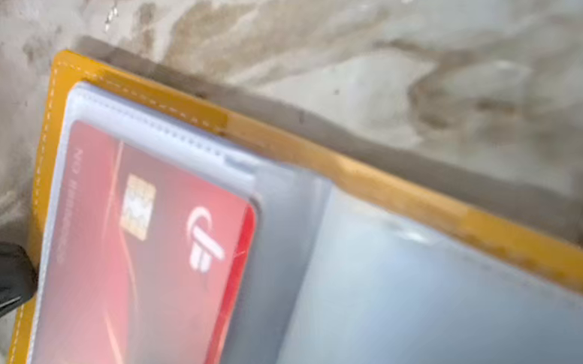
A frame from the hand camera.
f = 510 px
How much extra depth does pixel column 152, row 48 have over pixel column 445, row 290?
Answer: 3.3 centimetres
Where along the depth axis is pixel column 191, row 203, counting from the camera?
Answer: 8.7 centimetres
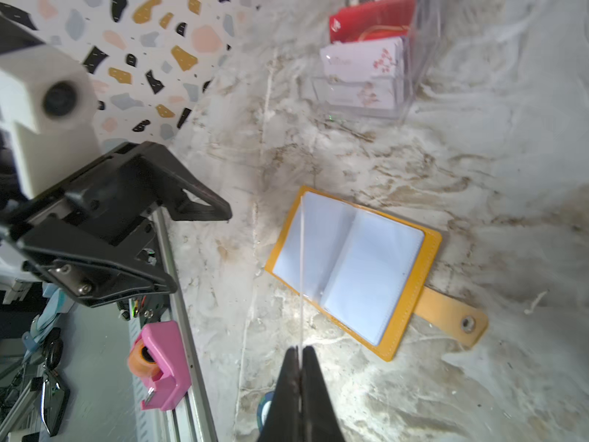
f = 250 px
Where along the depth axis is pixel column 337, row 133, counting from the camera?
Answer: 29.0 centimetres
